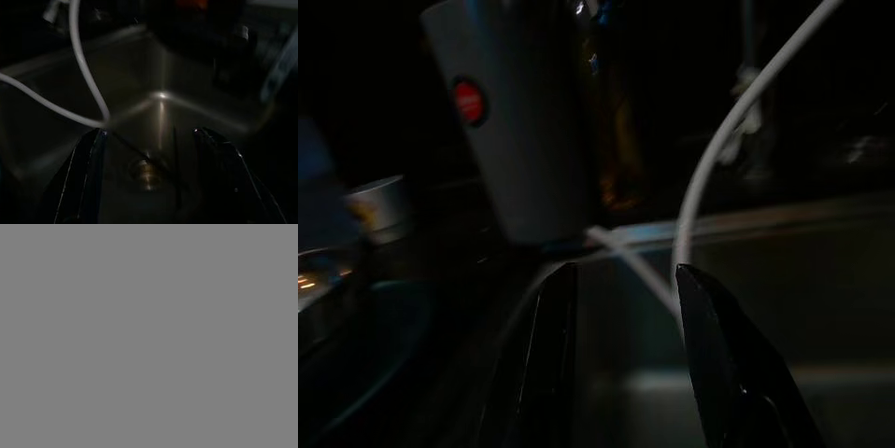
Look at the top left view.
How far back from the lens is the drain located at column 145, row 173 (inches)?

22.2

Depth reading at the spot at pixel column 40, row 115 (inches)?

19.4

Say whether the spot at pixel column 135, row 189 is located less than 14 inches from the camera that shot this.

no

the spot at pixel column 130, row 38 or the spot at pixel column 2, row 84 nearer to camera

spot at pixel column 2, row 84

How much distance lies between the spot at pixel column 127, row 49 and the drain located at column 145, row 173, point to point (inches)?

11.2

